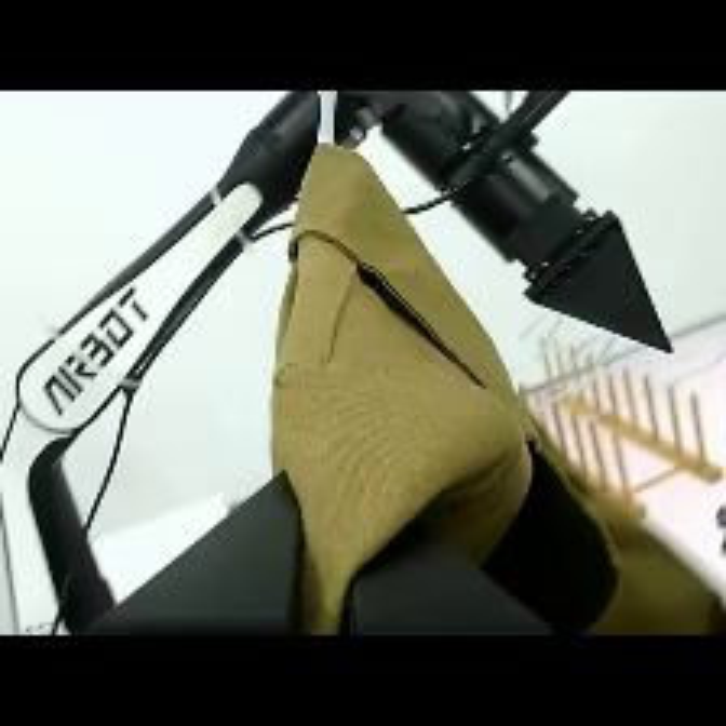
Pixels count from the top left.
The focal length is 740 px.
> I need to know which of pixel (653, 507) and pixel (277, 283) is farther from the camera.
pixel (277, 283)
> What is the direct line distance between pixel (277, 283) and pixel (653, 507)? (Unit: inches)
22.2 inches
